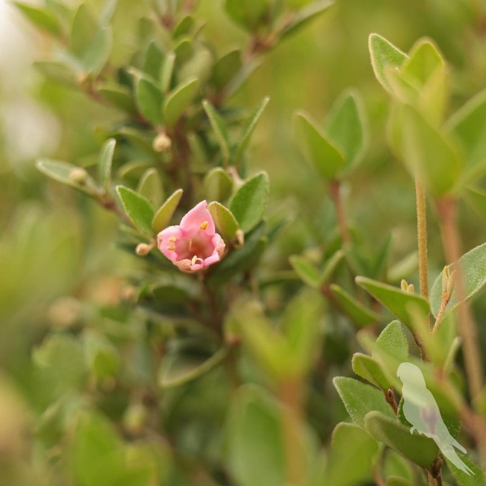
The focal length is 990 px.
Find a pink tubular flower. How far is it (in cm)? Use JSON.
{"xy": [192, 240], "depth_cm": 16.2}
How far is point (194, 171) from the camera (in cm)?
18.9
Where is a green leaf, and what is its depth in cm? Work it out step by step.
Pixel: (426, 151)
Endpoints: (398, 109), (452, 189)
Size in the image = sqrt((452 - 398)^2 + (189 - 109)^2) = 97 px
True size ≈ 1.2 cm
Distance = focal length * true size / size in the image = 990 * 1.2 / 97 = 12.2 cm
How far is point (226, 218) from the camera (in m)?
0.157
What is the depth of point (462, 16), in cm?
24.7
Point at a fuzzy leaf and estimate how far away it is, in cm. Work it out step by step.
Pixel: (347, 127)
Endpoints: (345, 93), (349, 165)
Size in the image = sqrt((349 - 345)^2 + (165 - 93)^2) = 72 px
True size ≈ 1.4 cm
Distance = focal length * true size / size in the image = 990 * 1.4 / 72 = 19.2 cm
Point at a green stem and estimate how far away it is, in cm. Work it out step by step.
Pixel: (422, 238)
Endpoints: (417, 178), (426, 297)
Size in the image = sqrt((426 - 417)^2 + (297 - 178)^2) = 119 px
True size ≈ 1.7 cm
Distance = focal length * true size / size in the image = 990 * 1.7 / 119 = 14.1 cm
